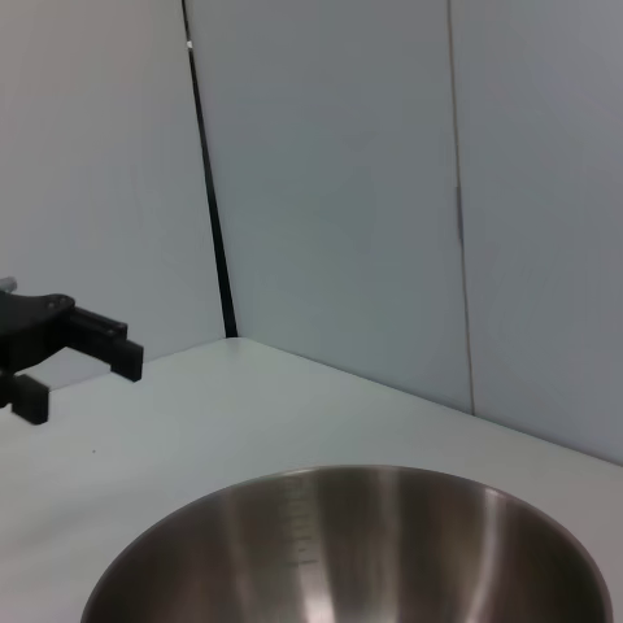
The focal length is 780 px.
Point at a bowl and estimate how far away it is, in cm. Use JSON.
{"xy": [353, 547], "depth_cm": 43.5}
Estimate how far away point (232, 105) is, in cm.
90.5
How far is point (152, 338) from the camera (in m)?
0.980
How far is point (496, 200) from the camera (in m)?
0.621
